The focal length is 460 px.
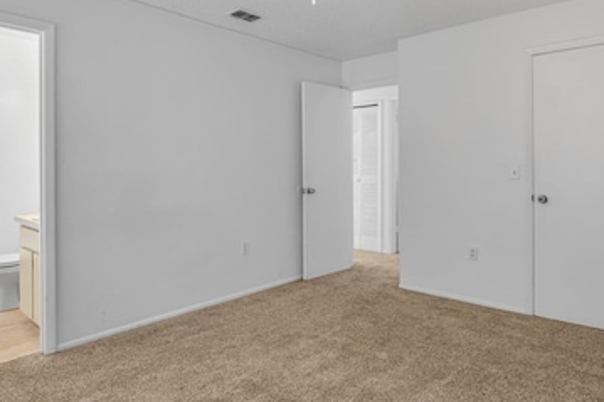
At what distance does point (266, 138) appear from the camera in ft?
14.2

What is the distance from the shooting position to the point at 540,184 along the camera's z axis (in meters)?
3.60

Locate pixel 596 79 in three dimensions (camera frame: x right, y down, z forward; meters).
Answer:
(2.10, -0.88, 3.28)

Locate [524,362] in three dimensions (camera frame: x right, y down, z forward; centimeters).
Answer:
(131, 94, 286)

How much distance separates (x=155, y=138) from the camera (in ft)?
11.2

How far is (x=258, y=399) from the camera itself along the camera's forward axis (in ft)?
7.87

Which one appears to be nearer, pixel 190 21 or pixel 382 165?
pixel 190 21

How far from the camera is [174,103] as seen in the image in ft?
11.5

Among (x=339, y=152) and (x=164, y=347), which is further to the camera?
(x=339, y=152)

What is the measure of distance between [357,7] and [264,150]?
1582 millimetres

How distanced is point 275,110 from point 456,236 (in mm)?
2034

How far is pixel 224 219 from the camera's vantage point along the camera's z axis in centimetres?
399

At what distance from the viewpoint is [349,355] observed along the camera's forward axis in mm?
2932

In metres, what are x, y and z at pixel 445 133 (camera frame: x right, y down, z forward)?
(1.26, -0.61, 4.06)

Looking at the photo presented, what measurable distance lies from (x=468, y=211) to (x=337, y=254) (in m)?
1.61

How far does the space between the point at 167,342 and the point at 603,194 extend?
3206mm

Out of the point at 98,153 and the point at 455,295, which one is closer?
the point at 98,153

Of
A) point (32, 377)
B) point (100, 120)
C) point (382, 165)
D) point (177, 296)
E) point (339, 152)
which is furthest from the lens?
point (382, 165)

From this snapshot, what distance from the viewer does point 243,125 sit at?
4100mm

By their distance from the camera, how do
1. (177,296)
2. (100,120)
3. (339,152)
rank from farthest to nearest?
(339,152), (177,296), (100,120)

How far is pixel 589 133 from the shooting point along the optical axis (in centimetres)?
334

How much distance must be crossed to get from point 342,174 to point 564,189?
7.31ft

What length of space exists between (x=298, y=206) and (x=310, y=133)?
0.76 metres
